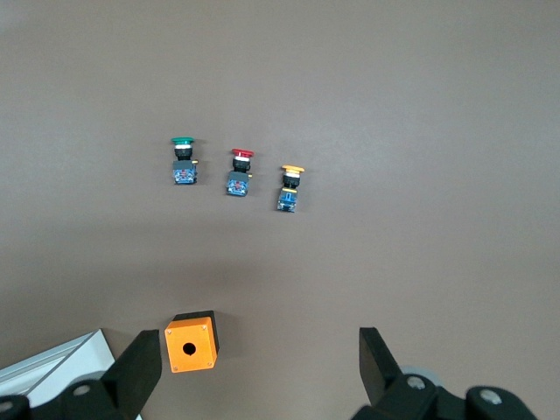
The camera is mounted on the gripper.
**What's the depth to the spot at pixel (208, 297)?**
623 millimeters

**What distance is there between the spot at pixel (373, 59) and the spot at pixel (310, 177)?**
232 millimeters

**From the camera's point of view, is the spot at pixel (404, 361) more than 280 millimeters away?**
yes

